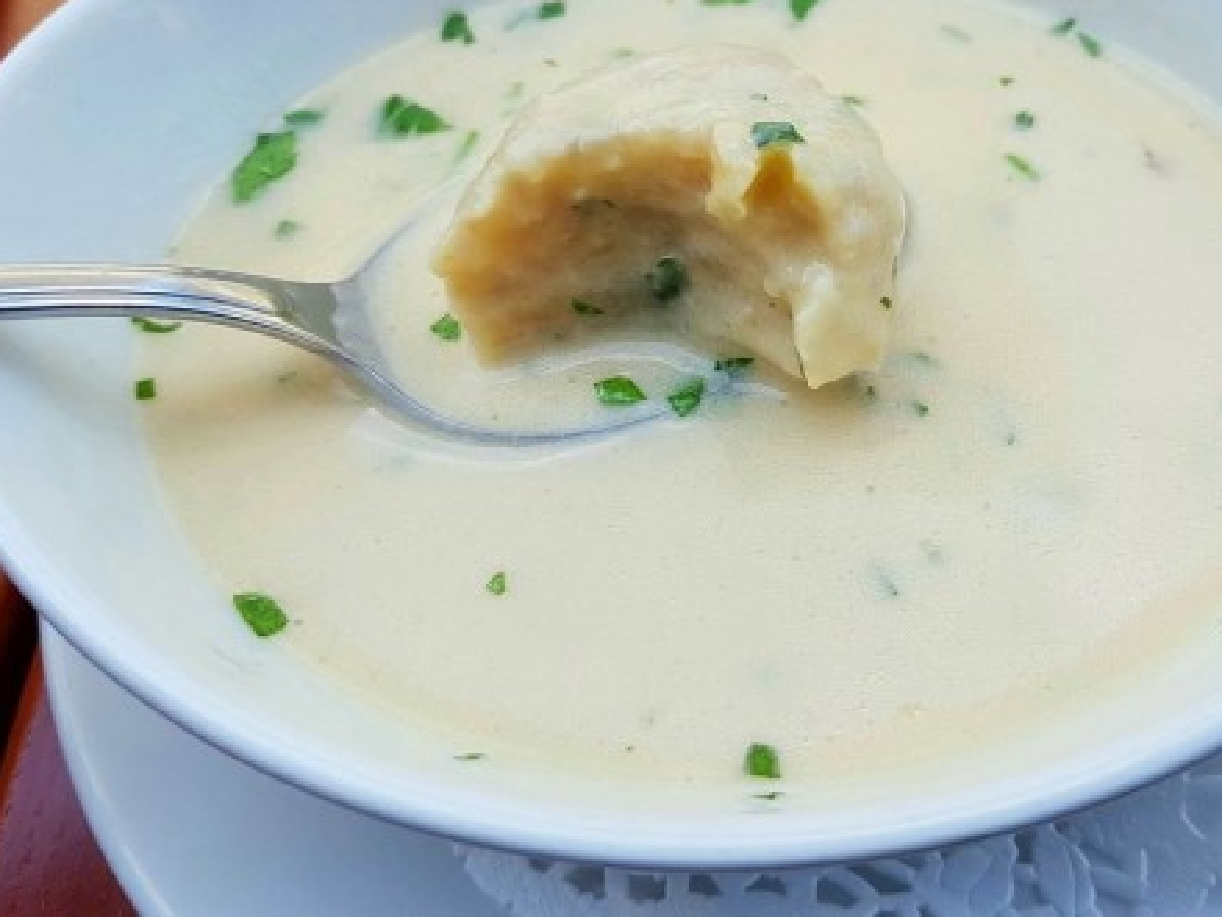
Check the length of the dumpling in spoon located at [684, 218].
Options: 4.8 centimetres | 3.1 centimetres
4.8 centimetres
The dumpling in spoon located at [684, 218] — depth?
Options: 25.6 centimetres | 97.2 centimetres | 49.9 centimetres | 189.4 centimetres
25.6 centimetres
